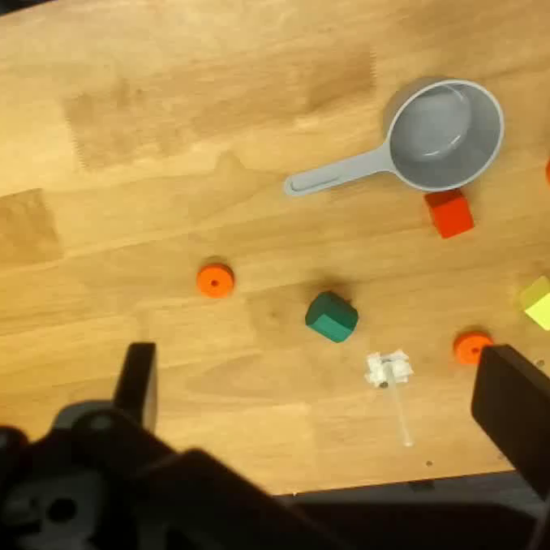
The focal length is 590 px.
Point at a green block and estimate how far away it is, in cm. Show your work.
Location: (333, 317)
Opposite edges: (311, 303), (353, 330)
Size in the image = √((353 - 311)² + (330 - 303)²) = 50 px
True size ≈ 4.8 cm
Depth = focal length × true size / size in the image = 590 × 4.8 / 50 = 56.6 cm
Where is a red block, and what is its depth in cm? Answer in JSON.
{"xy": [448, 205], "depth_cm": 51.0}
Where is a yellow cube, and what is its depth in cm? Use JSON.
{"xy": [542, 301], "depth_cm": 55.4}
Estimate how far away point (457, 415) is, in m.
0.664
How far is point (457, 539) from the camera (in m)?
0.088
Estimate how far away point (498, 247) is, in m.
0.561
